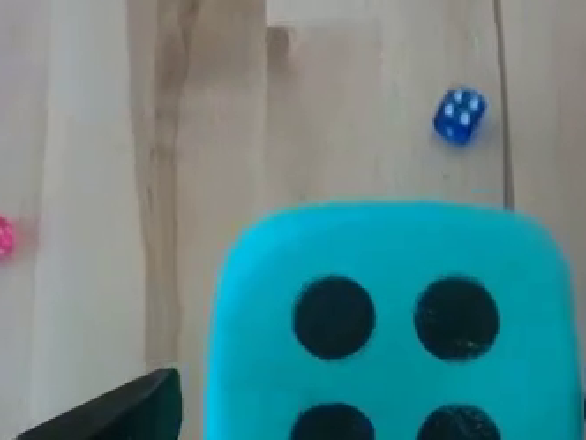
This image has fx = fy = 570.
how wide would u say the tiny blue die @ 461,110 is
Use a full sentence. The estimated width of the tiny blue die @ 461,110 is 1.5 cm.
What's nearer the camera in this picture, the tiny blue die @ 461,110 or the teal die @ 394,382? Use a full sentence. Out of the tiny blue die @ 461,110 and the teal die @ 394,382, closest to the camera is the teal die.
